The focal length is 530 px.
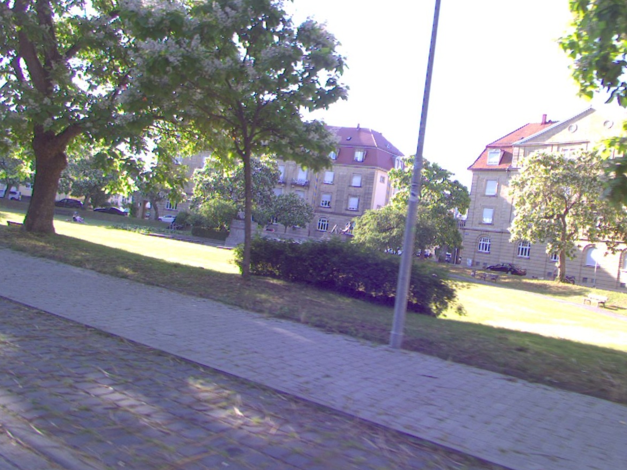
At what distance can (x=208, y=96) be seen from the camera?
11.0 metres

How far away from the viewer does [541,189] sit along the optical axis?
42.4 metres

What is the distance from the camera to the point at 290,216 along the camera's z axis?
75308 mm

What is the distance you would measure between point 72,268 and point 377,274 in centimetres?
650

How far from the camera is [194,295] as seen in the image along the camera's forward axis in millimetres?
9884

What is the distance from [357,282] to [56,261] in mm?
6913

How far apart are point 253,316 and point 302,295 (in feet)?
6.16

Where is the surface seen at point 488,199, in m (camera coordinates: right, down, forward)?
(25.79, -5.04, 75.68)

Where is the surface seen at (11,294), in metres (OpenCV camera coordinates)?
(-4.50, 0.87, 8.62)

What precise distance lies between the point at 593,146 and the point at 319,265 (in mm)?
6373

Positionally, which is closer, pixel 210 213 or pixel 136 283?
pixel 136 283

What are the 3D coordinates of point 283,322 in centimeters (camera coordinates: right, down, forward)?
(-43, 129, 820)

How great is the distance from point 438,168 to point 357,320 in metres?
54.9

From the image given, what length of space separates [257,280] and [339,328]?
3.74 m

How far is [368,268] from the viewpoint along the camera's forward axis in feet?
36.3

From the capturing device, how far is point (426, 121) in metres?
7.17

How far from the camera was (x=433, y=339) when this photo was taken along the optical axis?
729 cm

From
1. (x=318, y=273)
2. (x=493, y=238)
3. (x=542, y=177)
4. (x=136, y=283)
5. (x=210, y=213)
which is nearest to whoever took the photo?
(x=136, y=283)

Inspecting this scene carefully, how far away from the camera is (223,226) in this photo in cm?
7933

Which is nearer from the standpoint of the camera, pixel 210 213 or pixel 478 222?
pixel 210 213

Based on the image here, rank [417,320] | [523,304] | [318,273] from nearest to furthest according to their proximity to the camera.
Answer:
1. [417,320]
2. [318,273]
3. [523,304]

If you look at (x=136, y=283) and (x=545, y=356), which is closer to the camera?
(x=545, y=356)

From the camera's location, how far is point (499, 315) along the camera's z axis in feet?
68.5
